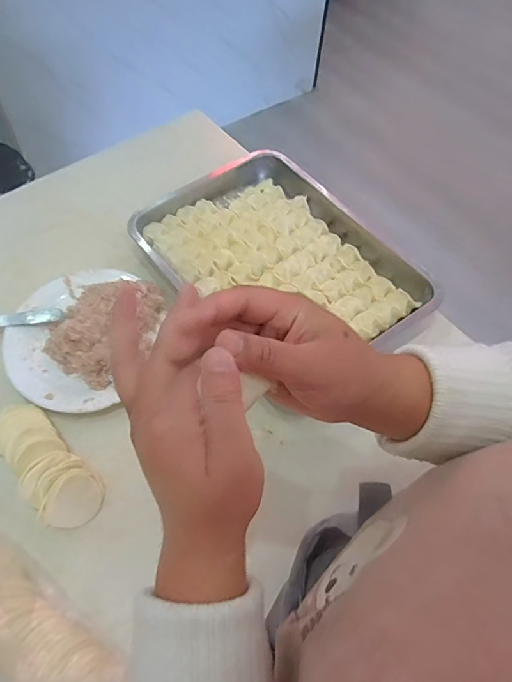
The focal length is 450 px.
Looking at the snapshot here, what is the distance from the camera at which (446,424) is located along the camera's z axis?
30.1 cm

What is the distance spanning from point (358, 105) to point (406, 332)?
6.490ft

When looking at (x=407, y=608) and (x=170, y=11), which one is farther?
(x=170, y=11)

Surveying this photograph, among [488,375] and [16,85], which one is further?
[16,85]

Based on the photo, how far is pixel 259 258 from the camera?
685 millimetres

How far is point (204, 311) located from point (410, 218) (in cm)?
186.1

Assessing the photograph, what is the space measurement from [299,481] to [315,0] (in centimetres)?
214.8

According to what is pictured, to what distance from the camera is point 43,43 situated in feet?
4.703

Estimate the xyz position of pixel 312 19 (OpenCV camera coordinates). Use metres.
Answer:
(0.238, -1.379, 2.033)

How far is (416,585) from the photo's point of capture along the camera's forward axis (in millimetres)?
225

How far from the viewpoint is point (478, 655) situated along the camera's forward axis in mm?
181

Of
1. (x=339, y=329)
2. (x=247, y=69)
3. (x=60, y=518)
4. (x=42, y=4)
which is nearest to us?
(x=339, y=329)

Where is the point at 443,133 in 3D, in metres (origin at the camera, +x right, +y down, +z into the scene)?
(0.810, -0.899, 2.071)

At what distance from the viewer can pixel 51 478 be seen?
48.6 centimetres

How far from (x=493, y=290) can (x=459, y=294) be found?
11.4 centimetres

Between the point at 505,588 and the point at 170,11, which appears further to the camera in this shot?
the point at 170,11

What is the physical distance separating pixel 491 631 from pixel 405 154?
7.039 feet

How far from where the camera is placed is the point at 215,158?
82.6 cm

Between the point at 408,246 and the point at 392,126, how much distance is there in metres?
0.648

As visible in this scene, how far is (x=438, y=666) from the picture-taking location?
0.185 meters

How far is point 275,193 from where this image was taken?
752mm

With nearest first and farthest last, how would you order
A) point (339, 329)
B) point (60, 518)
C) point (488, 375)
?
point (339, 329), point (488, 375), point (60, 518)

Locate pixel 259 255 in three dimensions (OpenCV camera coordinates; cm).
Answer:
(0.3, -12.7, 69.0)
